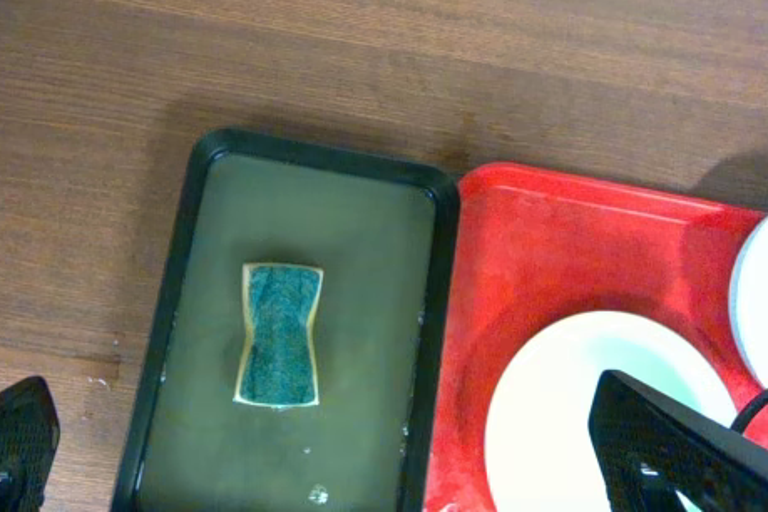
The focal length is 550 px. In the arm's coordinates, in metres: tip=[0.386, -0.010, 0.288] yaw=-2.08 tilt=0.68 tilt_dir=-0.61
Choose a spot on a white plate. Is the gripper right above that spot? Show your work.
White plate: pixel (544, 472)
Spot straight below the gripper: (292, 354)
Error right in the image ≈ 0.178 m
Error up in the image ≈ -0.081 m
Image right, in the arm's axes = (cos(yaw), sin(yaw)) = (cos(-2.08), sin(-2.08)) = (-0.487, -0.873)
Image up, in the arm's axes = (-sin(yaw), cos(yaw)) = (0.873, -0.487)
Move = error right * image right + error up * image up = 0.178 * (-0.487, -0.873) + (-0.081) * (0.873, -0.487) = (-0.157, -0.116) m
Target = tip + move = (0.386, -0.010) + (-0.157, -0.116) = (0.229, -0.126) m
Length of the move = sqrt((-0.157)^2 + (-0.116)^2) = 0.195 m
Lined up (within 0.02 m)? 0.195 >= 0.02, so no
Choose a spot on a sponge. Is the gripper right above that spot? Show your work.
Sponge: pixel (283, 286)
Spot straight below the gripper: (292, 354)
Error right in the image ≈ -0.006 m
Error up in the image ≈ 0.044 m
Image right, in the arm's axes = (cos(yaw), sin(yaw)) = (cos(-2.08), sin(-2.08)) = (-0.487, -0.873)
Image up, in the arm's axes = (-sin(yaw), cos(yaw)) = (0.873, -0.487)
Move = error right * image right + error up * image up = -0.006 * (-0.487, -0.873) + 0.044 * (0.873, -0.487) = (0.041, -0.016) m
Target = tip + move = (0.386, -0.010) + (0.041, -0.016) = (0.427, -0.026) m
Length of the move = sqrt(0.041^2 + (-0.016)^2) = 0.044 m
Lined up (within 0.02 m)? 0.044 >= 0.02, so no
